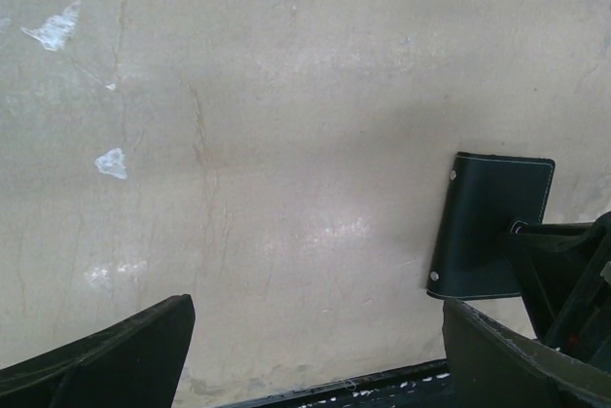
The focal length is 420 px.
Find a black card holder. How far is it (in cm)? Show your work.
Position in the image: (499, 185)
Opposite edges: (474, 299), (505, 157)
Apparent size = √((505 − 474)² + (299 − 157)²) = 145 px
Real size ≈ 10.5 cm
Distance = focal length × real size ÷ apparent size = 420 × 10.5 ÷ 145 = 30.4 cm
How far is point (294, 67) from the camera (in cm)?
24.5
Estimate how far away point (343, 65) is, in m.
0.251
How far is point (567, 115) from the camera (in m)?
0.301
